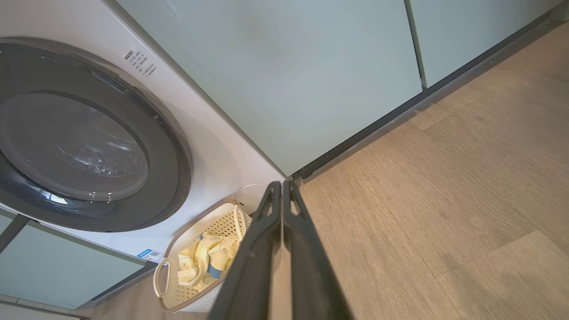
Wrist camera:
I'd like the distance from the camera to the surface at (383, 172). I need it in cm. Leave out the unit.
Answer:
54.9
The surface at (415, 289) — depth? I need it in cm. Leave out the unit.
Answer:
37.3
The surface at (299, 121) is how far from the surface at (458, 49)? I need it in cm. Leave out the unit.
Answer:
39.1
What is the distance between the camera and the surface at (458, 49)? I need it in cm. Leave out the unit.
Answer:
46.8
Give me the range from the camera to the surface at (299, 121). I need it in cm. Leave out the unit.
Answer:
50.2
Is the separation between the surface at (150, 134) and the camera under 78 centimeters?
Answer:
Yes.
